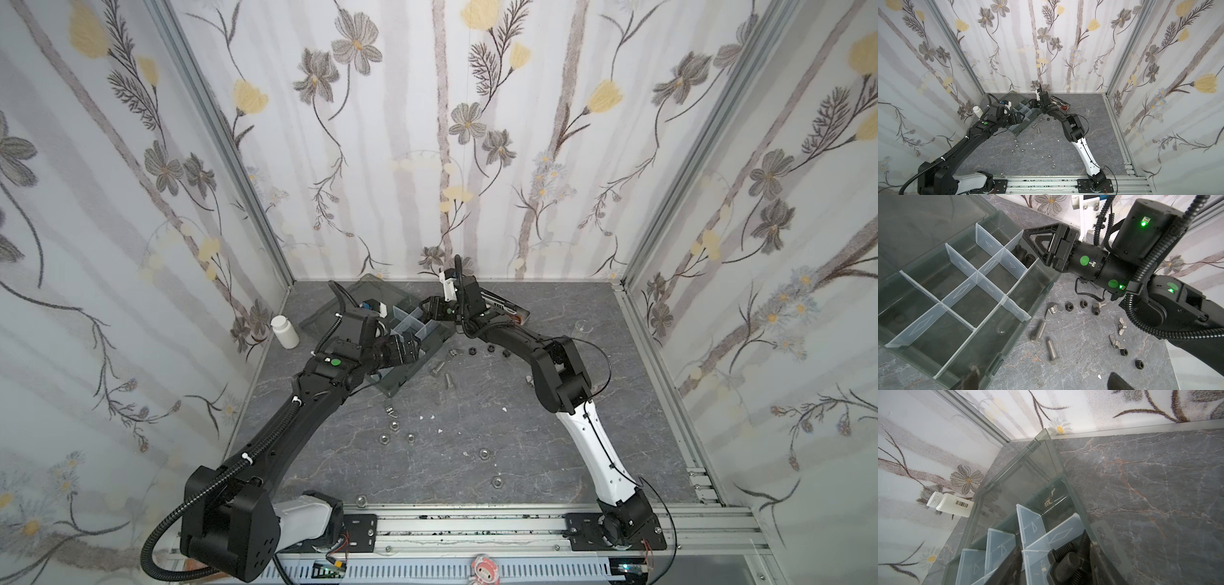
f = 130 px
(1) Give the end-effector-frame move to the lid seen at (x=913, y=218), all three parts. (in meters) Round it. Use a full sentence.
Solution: The displacement from the fingertips to the lid seen at (x=913, y=218) in the end-effector frame is 0.25 m left, 0.11 m up and 0.24 m forward.
